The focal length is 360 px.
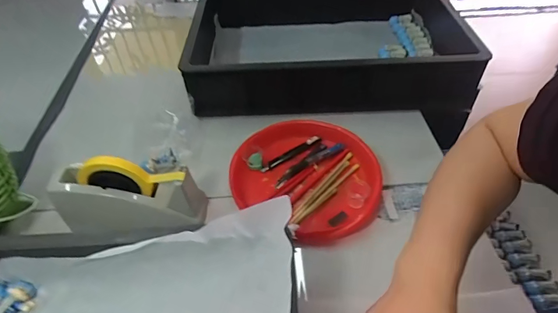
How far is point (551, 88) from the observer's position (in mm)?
296

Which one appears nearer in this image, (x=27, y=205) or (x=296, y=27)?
(x=27, y=205)

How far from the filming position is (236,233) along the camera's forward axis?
0.419m

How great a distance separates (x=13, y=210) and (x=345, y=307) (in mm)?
500

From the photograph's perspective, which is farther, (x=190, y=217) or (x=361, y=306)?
(x=190, y=217)

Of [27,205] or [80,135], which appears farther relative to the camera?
[80,135]

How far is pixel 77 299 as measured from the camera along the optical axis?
0.439m

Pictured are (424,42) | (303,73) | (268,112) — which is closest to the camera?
(303,73)

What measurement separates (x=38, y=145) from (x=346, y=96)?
25.10 inches

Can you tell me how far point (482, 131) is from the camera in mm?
359

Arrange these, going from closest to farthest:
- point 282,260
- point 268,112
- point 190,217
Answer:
1. point 282,260
2. point 190,217
3. point 268,112

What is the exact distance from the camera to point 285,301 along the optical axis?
349 millimetres

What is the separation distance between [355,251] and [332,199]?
9.4 cm

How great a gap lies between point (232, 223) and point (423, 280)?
0.708 feet

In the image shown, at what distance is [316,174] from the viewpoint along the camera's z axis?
64.6cm

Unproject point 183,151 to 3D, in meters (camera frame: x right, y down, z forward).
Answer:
(-0.178, -0.009, 0.672)

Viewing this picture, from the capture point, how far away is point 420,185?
0.628 meters

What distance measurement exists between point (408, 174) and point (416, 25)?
516 millimetres

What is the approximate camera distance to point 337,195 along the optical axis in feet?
1.985

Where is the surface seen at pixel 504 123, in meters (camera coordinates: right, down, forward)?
(0.221, -0.032, 0.352)

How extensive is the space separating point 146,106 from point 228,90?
169mm

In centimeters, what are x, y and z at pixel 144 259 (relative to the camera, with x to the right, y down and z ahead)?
(-16.7, 12.8, 44.5)

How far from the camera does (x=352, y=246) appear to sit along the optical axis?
547mm
